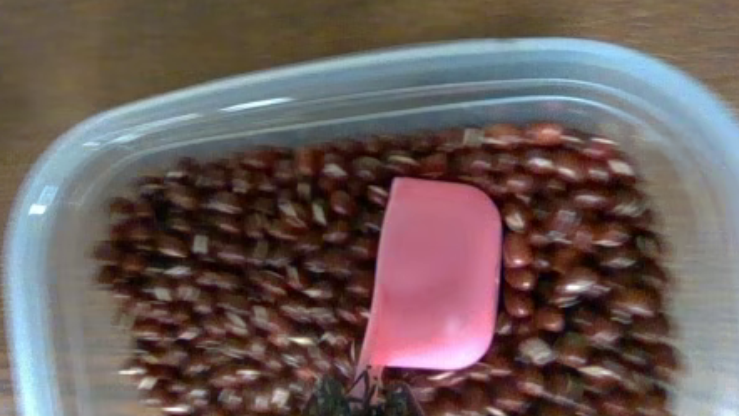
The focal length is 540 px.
Pixel (525,24) farther than pixel (164,213) by? Report lengths in inches. Just the number.
1
is pixel (368,269) more distant from the lens than pixel (137,50)
Yes or no?
no
Find the distance between pixel (127,398) and pixel (213,358). Report lengths in inches. Just the number.
1
How far is pixel (525,24) located from pixel (137,50)? Report lengths in inches. Just the number.
6
Say the depth of pixel (213,358). Report lengths in inches. Just the number.
6
Next, the distance between pixel (368,269) and pixel (164,213). Report lengths in inches. Just the number.
2
Determine whether pixel (173,304) is positioned at a distance of less than 7.3 inches from the camera. Yes or no?
yes
